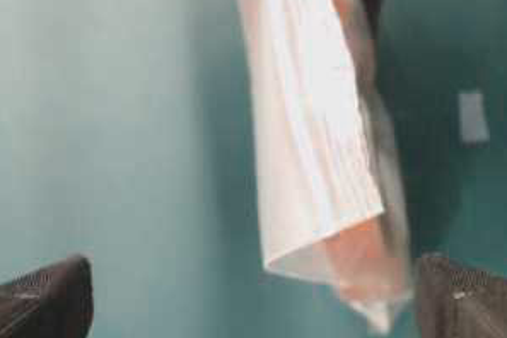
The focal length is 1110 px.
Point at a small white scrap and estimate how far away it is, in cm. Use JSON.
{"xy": [473, 116], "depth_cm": 39.1}
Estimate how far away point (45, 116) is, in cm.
42.0
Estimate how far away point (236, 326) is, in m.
0.389
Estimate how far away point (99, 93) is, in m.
0.418
